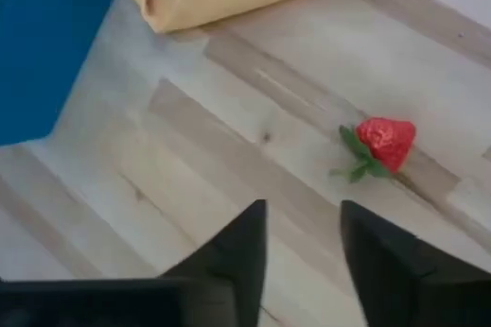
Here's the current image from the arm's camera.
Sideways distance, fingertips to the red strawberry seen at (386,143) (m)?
Right by 0.042 m
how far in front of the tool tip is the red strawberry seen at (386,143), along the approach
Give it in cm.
5.5 cm
